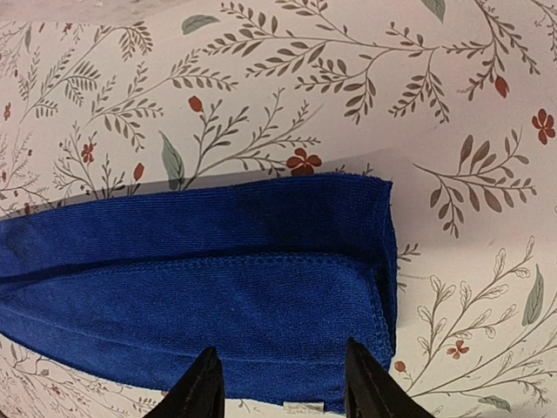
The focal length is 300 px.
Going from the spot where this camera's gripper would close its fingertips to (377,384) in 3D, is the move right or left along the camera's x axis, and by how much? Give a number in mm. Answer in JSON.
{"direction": "right", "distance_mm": 24}

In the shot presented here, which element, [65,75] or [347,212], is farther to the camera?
[65,75]

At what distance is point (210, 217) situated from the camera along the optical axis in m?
0.142

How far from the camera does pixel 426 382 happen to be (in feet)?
0.430

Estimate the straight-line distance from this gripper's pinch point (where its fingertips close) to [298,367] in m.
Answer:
0.060

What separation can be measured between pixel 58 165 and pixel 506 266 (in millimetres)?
283

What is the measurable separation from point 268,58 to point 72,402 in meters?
0.354

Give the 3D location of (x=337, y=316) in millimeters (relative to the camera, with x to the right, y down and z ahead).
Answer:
(26, 51, 129)

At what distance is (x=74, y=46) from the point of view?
15.9 cm

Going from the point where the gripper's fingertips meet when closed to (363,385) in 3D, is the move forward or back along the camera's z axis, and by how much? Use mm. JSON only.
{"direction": "back", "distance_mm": 22}

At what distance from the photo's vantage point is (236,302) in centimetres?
14.2

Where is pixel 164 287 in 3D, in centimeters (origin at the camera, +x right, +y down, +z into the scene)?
(-6.3, 4.4, 15.1)

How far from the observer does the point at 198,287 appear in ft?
0.480

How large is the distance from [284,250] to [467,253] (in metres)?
0.089

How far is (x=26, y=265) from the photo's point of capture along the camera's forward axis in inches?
7.39

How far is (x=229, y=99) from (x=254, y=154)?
3.1 cm

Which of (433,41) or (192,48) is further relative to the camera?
(192,48)

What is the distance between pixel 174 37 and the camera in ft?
0.463

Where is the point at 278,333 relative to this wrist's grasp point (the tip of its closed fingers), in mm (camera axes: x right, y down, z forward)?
(-2, 11, 45)

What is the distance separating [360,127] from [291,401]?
15.1 centimetres

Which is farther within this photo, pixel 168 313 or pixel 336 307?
pixel 168 313

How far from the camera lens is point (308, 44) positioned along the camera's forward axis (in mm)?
127

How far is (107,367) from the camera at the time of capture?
179mm

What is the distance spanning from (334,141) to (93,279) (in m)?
0.169

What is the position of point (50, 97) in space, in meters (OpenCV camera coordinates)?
(-0.174, -0.083, 0.168)
